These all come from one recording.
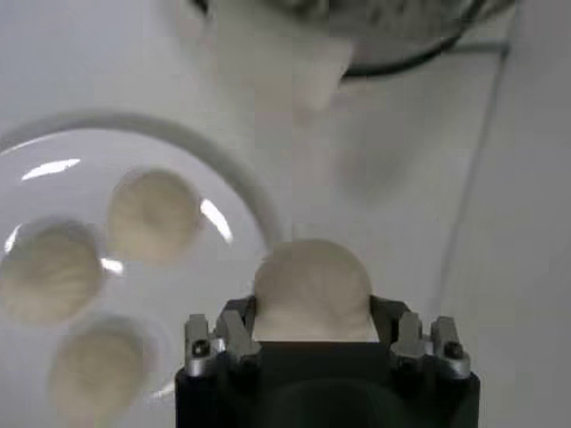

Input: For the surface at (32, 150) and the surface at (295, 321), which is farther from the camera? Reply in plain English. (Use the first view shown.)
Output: Checking the surface at (32, 150) against the surface at (295, 321), the farther from the camera turns out to be the surface at (32, 150).
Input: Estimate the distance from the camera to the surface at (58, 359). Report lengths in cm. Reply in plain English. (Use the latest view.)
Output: The surface at (58, 359) has a depth from the camera of 40.0 centimeters.
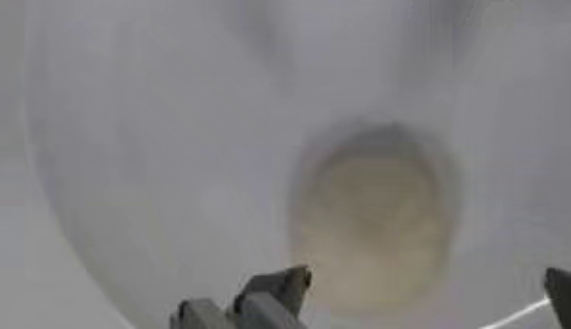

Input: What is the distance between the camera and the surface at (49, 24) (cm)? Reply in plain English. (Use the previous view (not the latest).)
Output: The camera's distance to the surface at (49, 24) comes out to 39.0 centimeters.
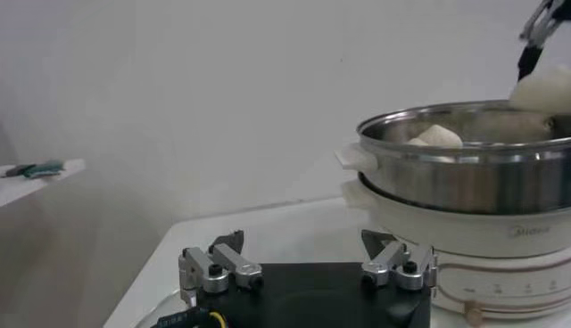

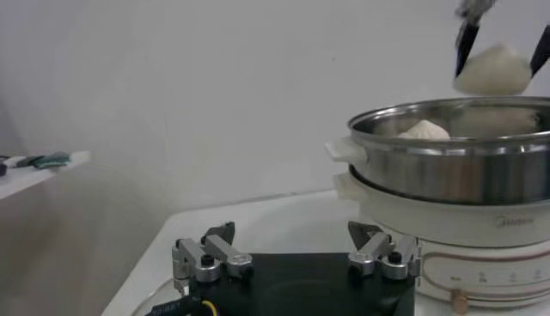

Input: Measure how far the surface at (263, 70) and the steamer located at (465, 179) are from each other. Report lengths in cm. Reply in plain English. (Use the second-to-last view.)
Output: A straight line from the surface at (263, 70) to the steamer located at (465, 179) would be 48.2 centimeters long.
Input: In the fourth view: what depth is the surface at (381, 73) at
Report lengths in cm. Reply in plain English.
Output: The photo places the surface at (381, 73) at a depth of 67.0 centimeters.
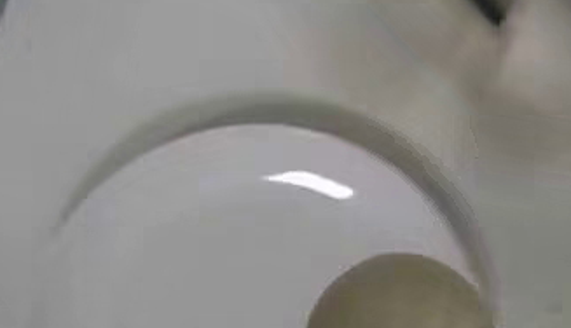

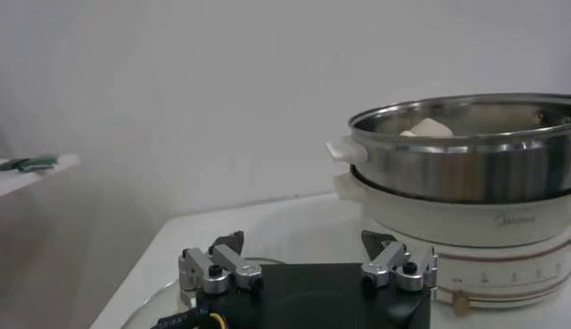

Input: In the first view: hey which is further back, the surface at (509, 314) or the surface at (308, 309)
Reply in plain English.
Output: As for the surface at (509, 314) and the surface at (308, 309), the farther away is the surface at (509, 314).
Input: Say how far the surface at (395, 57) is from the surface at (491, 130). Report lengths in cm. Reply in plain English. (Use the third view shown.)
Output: A straight line from the surface at (395, 57) to the surface at (491, 130) would be 27.4 centimeters long.
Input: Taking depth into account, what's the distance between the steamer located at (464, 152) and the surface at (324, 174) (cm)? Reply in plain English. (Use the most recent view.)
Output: distance from the steamer located at (464, 152) to the surface at (324, 174) is roughly 46.3 centimeters
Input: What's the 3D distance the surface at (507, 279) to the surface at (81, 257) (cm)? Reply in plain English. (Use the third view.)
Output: The surface at (507, 279) and the surface at (81, 257) sit about 90.7 centimeters from each other.
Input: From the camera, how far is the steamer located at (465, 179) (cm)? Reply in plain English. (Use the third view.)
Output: The photo places the steamer located at (465, 179) at a depth of 29.5 centimeters.
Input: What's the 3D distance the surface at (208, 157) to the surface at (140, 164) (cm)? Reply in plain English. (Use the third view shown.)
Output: The surface at (208, 157) and the surface at (140, 164) sit about 16.3 centimeters from each other.
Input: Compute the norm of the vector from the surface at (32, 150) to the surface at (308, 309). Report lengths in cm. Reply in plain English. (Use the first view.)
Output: Between the surface at (32, 150) and the surface at (308, 309), the distance is 32.3 centimeters.
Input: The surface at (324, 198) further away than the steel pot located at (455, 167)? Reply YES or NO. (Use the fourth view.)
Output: YES
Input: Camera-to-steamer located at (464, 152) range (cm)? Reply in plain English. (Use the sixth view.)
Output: Looking through the camera, the steamer located at (464, 152) is about 28.9 centimeters away.
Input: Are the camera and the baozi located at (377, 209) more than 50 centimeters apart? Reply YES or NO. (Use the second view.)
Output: NO
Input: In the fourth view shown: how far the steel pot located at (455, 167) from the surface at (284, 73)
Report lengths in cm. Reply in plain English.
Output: The steel pot located at (455, 167) and the surface at (284, 73) are 45.9 centimeters apart.
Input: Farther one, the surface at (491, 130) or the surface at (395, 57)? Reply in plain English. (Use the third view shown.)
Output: Checking the surface at (491, 130) against the surface at (395, 57), the farther from the camera turns out to be the surface at (395, 57).
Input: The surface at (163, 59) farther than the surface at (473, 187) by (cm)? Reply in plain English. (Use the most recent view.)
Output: The distance from the camera to the surface at (163, 59) exceeds that to the surface at (473, 187) by 33.8 centimeters.
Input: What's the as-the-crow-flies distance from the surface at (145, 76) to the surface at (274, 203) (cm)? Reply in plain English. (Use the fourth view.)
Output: The actual distance between the surface at (145, 76) and the surface at (274, 203) is close to 43.1 centimeters.
